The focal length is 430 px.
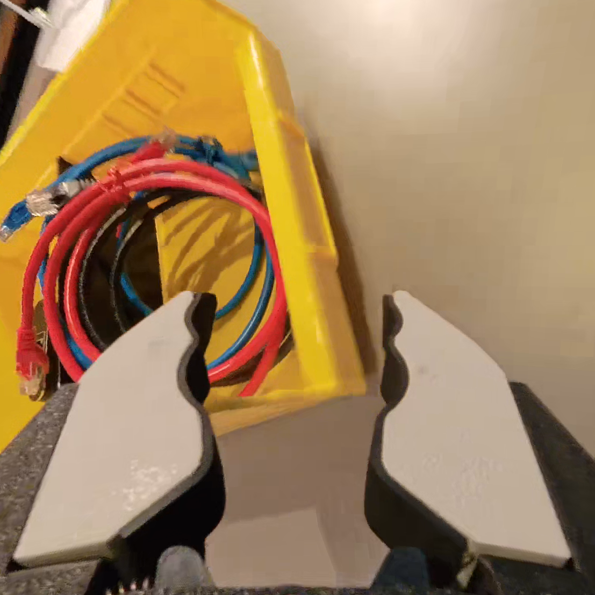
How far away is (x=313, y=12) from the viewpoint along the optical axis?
0.958ft

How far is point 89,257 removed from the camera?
0.274m

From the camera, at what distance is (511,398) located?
8.5 centimetres

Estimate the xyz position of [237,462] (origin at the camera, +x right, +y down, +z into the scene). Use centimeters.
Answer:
(-3.6, 9.9, 24.8)

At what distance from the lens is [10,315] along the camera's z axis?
13.80 inches

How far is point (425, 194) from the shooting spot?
0.216m

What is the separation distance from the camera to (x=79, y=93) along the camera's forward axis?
26.0 centimetres

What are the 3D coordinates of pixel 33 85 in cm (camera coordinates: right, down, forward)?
(-35.4, -27.9, 60.2)

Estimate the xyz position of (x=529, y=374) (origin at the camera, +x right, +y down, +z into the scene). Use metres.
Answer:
(0.092, 0.032, 0.170)

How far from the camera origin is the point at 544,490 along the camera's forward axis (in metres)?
0.067

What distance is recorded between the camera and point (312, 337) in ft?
0.565

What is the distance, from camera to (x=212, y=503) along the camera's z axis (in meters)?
0.073
